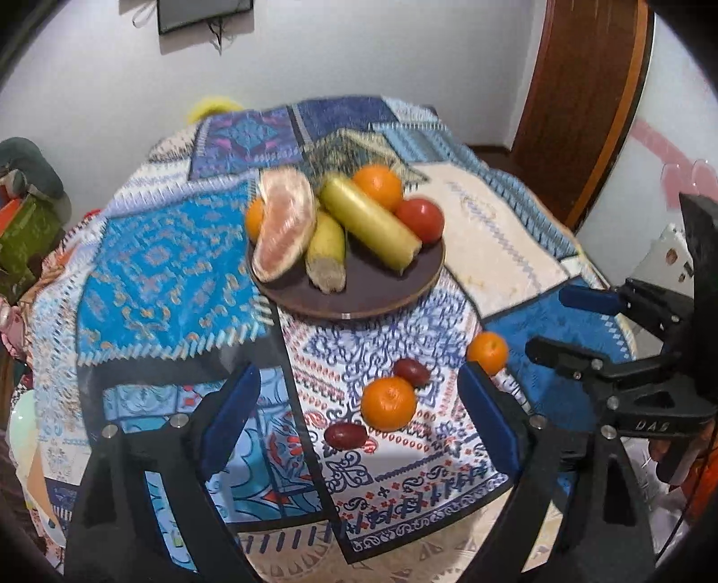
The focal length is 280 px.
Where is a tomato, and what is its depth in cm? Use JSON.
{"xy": [421, 220], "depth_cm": 24.4}
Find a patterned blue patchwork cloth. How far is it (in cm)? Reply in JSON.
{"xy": [171, 269], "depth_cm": 24.1}
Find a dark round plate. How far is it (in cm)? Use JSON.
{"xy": [359, 301], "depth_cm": 22.8}
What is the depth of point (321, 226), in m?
0.242
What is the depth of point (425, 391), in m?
0.191
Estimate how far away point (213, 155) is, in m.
0.385
